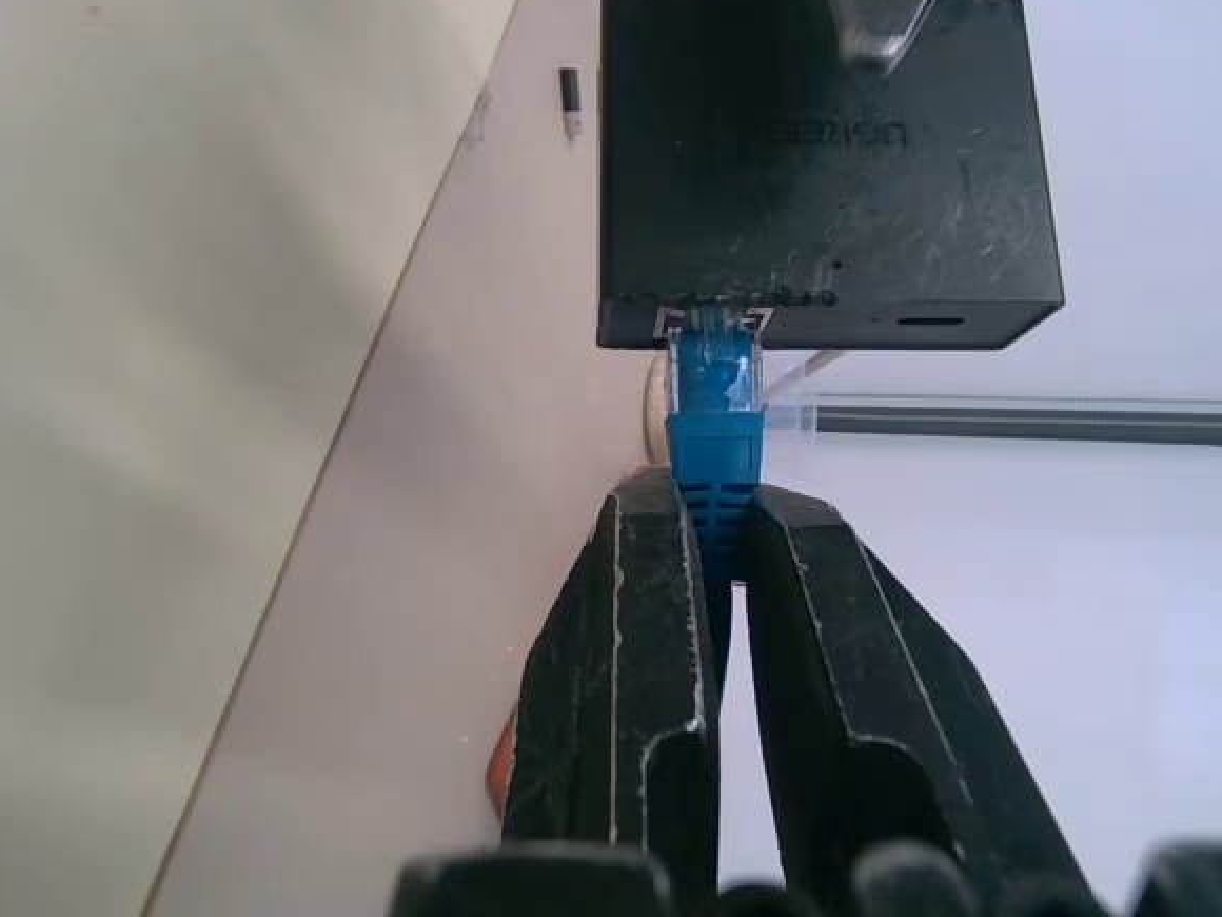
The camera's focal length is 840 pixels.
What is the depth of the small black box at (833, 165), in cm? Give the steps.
Physical span: about 5.4 cm
Edge pixels: (603, 163), (1043, 167)
Span in the image = sqrt((1043 - 603)^2 + (167 - 163)^2) = 440 px
Depth = focal length * physical span / span in the image = 840 * 5.4 / 440 = 10.3 cm
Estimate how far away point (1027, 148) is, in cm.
10.2
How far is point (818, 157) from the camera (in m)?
0.102
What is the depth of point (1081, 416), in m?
0.784
